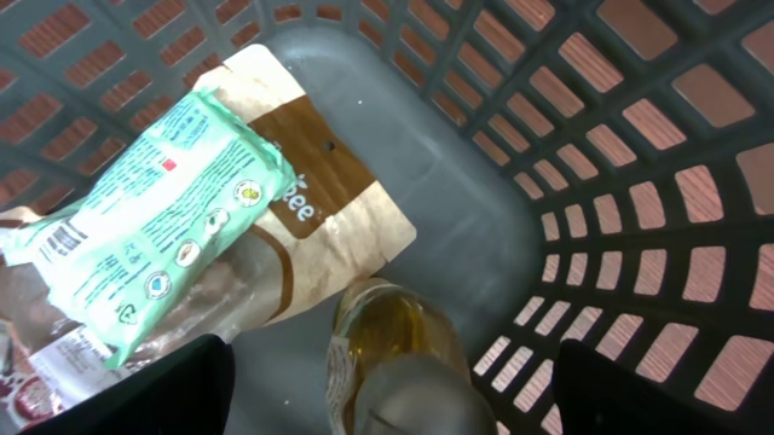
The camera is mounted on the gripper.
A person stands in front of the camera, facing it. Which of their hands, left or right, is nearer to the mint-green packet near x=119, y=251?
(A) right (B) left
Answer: A
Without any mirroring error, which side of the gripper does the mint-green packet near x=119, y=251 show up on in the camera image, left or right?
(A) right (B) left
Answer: B
